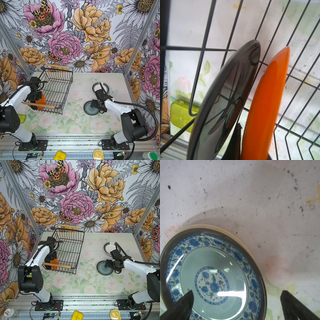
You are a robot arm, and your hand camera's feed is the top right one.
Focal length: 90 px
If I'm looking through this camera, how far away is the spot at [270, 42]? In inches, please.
The depth is 6.5 in.
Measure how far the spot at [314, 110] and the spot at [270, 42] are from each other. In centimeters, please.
16.0 cm
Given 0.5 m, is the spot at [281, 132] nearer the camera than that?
yep
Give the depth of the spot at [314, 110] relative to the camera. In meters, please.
0.181 m or so.
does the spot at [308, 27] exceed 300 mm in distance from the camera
nope
